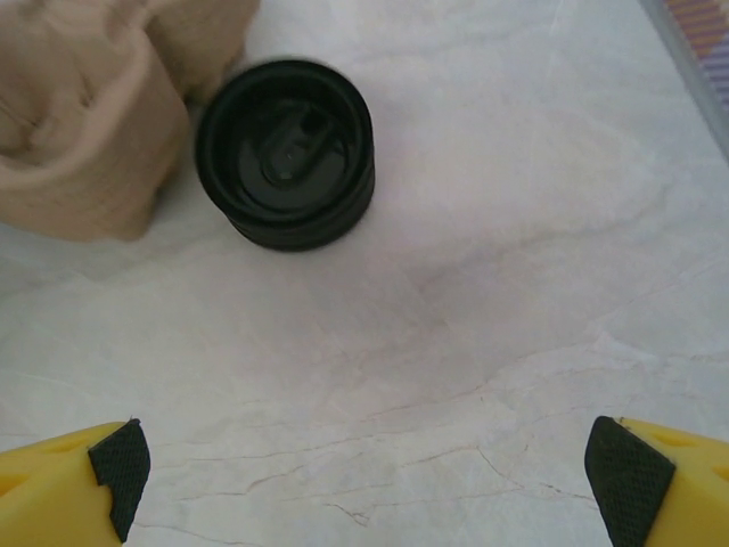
**Give me the depth of pixel 173,391.**
0.231 m

**Please determine whether pixel 46,294 is closer to the camera than pixel 78,204. Reply YES or NO.**
NO

**How far is pixel 382,407 located from pixel 275,156?**
0.142 m

**Checking: how far is pixel 383,25 from my camera right now?**
0.335 m

**For my depth test, please say which of pixel 382,407 and pixel 464,186 is the farther object.**
pixel 464,186

**From the camera, how far is pixel 275,156?**
0.237 m

